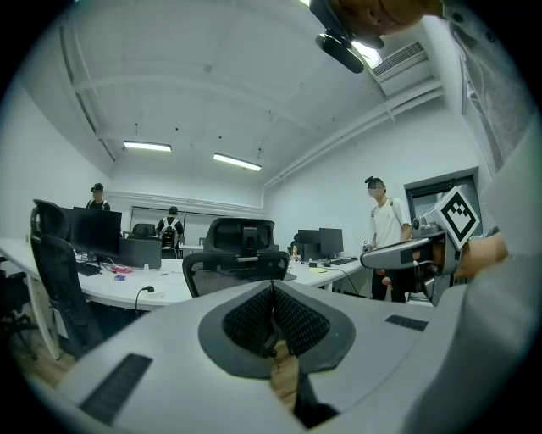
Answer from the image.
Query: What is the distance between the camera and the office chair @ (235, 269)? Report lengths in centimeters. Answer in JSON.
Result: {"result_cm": 51.4}
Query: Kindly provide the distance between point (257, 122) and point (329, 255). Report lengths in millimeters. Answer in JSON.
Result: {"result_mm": 2932}
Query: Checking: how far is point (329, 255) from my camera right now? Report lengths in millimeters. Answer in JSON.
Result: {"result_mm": 1762}
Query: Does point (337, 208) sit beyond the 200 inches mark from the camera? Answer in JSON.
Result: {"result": false}
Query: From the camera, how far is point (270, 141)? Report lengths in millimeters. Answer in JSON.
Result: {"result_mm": 2953}
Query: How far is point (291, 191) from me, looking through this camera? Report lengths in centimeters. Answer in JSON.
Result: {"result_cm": 347.6}
